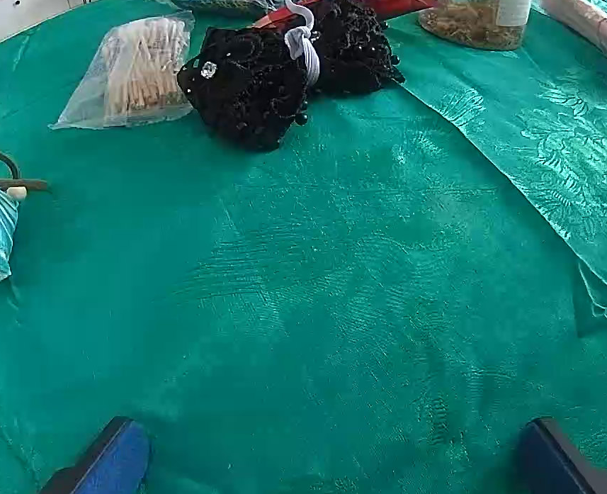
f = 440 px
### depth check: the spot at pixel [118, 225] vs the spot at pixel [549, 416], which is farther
The spot at pixel [118, 225].

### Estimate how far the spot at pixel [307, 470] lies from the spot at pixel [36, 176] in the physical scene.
196 millimetres.

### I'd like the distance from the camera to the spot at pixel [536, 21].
309 millimetres.

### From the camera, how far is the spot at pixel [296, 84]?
189 millimetres.

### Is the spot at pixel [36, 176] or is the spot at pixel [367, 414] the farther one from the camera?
The spot at pixel [36, 176].

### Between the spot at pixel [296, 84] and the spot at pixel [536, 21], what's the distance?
271 millimetres.

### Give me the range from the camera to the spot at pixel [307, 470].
102 millimetres.

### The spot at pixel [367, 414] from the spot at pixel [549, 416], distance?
55 millimetres.

